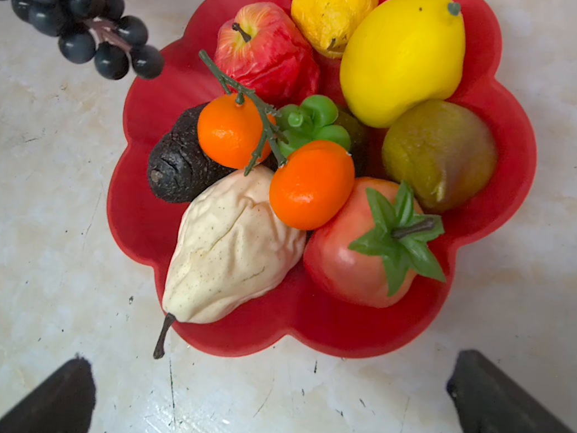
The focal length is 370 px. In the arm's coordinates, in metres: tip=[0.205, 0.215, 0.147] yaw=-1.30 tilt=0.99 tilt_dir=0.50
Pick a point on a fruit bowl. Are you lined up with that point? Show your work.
Fruit bowl: at (348, 331)
Spot straight below the gripper: (356, 379)
Gap right in the picture ~ 0.005 m (as if seen from straight overhead; perspective puts the point's pixel left of the landing spot)
Gap up in the picture ~ 0.019 m
Picture right, in the arm's axes = (cos(yaw), sin(yaw)) = (cos(-1.30), sin(-1.30)) = (0.267, -0.964)
Picture up, in the arm's axes = (-sin(yaw), cos(yaw)) = (0.964, 0.267)
Move = gap right * picture right + gap up * picture up = 0.005 * (0.267, -0.964) + 0.019 * (0.964, 0.267) = (0.020, 0.000) m
Target = tip + move = (0.205, 0.215) + (0.020, 0.000) = (0.225, 0.215) m
Distance to move = sqrt(0.020**2 + 0.000**2) = 0.02000 m
Lined up (within 0.02 m)? 0.02000 >= 0.02, so no
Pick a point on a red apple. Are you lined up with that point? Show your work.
Red apple: at (262, 48)
Spot straight below the gripper: (356, 379)
Gap right in the picture ~ -0.031 m
Gap up in the picture ~ 0.169 m
Picture right, in the arm's axes = (cos(yaw), sin(yaw)) = (cos(-1.30), sin(-1.30)) = (0.267, -0.964)
Picture up, in the arm's axes = (-sin(yaw), cos(yaw)) = (0.964, 0.267)
Move = gap right * picture right + gap up * picture up = -0.031 * (0.267, -0.964) + 0.169 * (0.964, 0.267) = (0.155, 0.075) m
Target = tip + move = (0.205, 0.215) + (0.155, 0.075) = (0.360, 0.290) m
Distance to move = sqrt(0.155**2 + 0.075**2) = 0.172 m
Lined up (within 0.02 m)? 0.172 >= 0.02, so no
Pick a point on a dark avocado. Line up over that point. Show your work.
Dark avocado: at (181, 171)
Spot straight below the gripper: (356, 379)
Gap right in the picture ~ -0.082 m
Gap up in the picture ~ 0.101 m
Picture right, in the arm's axes = (cos(yaw), sin(yaw)) = (cos(-1.30), sin(-1.30)) = (0.267, -0.964)
Picture up, in the arm's axes = (-sin(yaw), cos(yaw)) = (0.964, 0.267)
Move = gap right * picture right + gap up * picture up = -0.082 * (0.267, -0.964) + 0.101 * (0.964, 0.267) = (0.075, 0.106) m
Target = tip + move = (0.205, 0.215) + (0.075, 0.106) = (0.280, 0.321) m
Distance to move = sqrt(0.075**2 + 0.106**2) = 0.130 m
Lined up before moving (within 0.02 m)? 0.130 >= 0.02, so no
